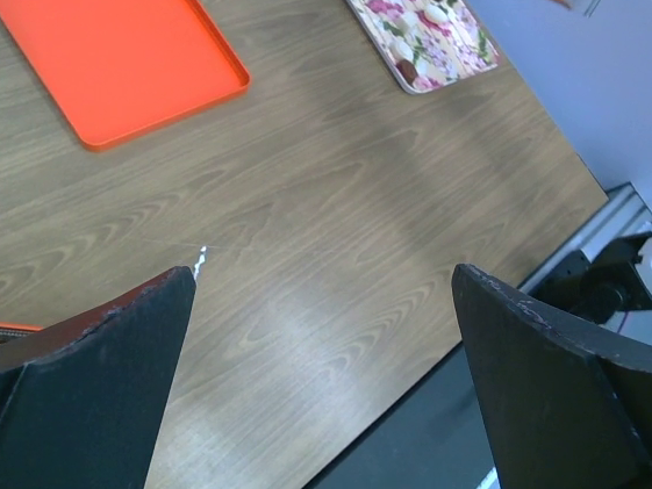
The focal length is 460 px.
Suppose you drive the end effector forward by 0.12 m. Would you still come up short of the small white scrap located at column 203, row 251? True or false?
True.
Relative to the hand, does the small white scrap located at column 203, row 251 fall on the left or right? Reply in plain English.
Easy: left.
